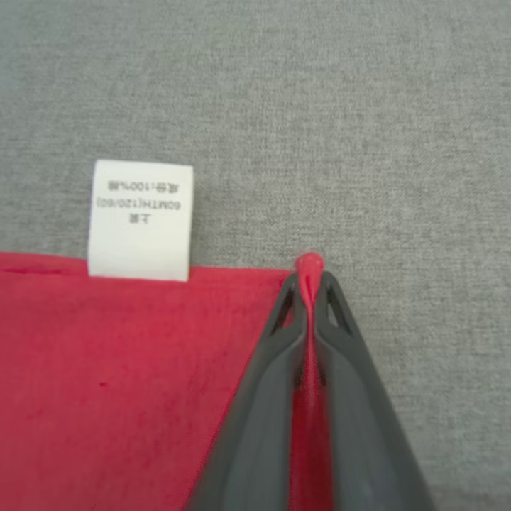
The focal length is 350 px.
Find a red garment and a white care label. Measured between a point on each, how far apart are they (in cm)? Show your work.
Red garment: pixel (39, 378), depth ≈ 9.2 cm
White care label: pixel (140, 226), depth ≈ 9.9 cm
Offset across the image ≈ 4.9 cm
Depth offset = 9.9 - 9.2 = 0.7 cm
Distance = sqrt(offset across the image^2 + depth offset^2) = sqrt(4.9^2 + 0.7^2) = 4.9 cm
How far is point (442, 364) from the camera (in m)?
0.10
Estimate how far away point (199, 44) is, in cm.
14.4
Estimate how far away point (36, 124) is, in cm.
12.4
